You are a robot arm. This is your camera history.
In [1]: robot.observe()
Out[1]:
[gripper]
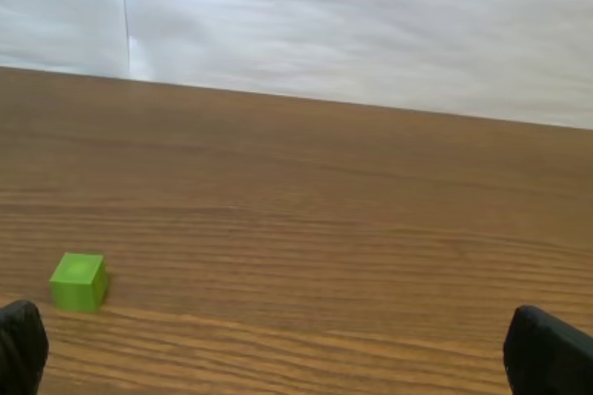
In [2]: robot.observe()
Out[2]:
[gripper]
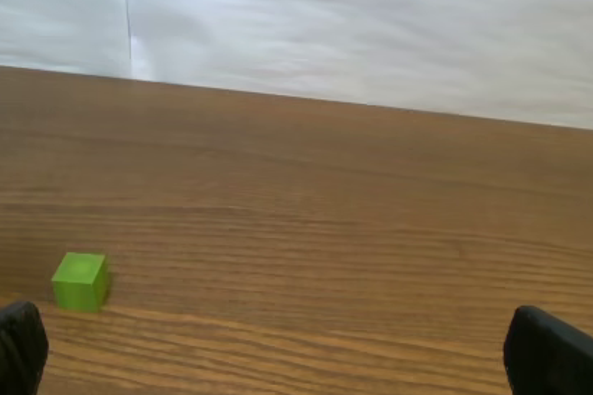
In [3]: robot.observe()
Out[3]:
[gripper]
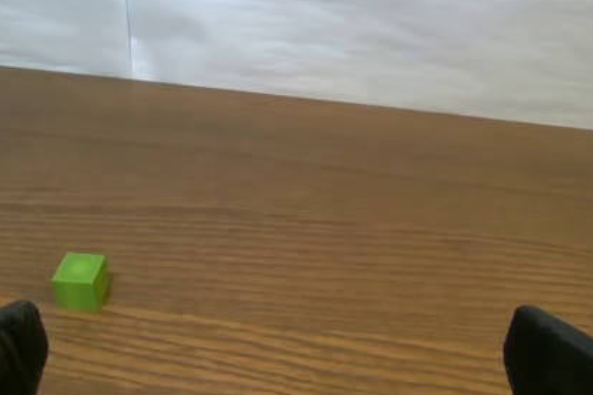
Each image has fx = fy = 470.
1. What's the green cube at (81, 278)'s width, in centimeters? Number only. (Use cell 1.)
3.7
